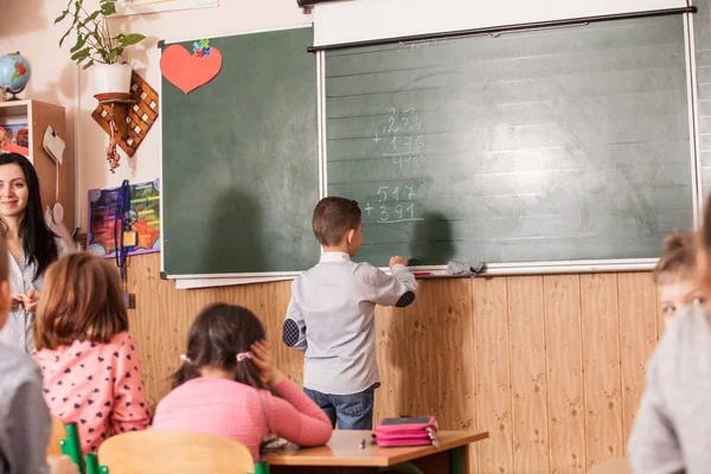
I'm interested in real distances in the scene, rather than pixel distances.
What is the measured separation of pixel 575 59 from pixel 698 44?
0.47 m

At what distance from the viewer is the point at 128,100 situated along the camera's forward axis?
4.67 meters

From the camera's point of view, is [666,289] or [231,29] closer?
[666,289]

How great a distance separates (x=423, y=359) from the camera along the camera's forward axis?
4078 millimetres

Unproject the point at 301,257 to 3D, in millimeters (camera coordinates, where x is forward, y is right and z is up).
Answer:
(4211, -247, -95)

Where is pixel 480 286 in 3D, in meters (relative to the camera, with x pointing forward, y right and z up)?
(3.95, 0.54, -0.21)

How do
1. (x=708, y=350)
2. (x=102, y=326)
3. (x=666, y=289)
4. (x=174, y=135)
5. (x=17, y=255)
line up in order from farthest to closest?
(x=174, y=135) > (x=17, y=255) > (x=102, y=326) > (x=666, y=289) > (x=708, y=350)

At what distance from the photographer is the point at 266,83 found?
4.29m

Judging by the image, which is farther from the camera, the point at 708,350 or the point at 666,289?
the point at 666,289

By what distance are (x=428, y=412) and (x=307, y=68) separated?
1649 mm

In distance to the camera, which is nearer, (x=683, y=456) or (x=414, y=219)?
(x=683, y=456)

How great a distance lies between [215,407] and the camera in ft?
7.39

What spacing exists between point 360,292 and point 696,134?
1455mm

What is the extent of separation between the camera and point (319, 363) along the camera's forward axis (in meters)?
3.53

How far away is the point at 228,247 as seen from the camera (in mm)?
4352

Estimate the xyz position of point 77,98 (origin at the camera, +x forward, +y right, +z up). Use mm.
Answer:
(4891, -1478, 734)

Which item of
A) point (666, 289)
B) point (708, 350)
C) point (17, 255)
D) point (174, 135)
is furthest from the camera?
point (174, 135)

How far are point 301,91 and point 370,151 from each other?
0.45m

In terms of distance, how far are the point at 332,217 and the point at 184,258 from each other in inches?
46.1

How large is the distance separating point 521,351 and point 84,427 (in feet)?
6.56

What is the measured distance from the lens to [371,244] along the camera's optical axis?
13.3 ft

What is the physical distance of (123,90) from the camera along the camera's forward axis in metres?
4.63

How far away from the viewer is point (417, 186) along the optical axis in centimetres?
397
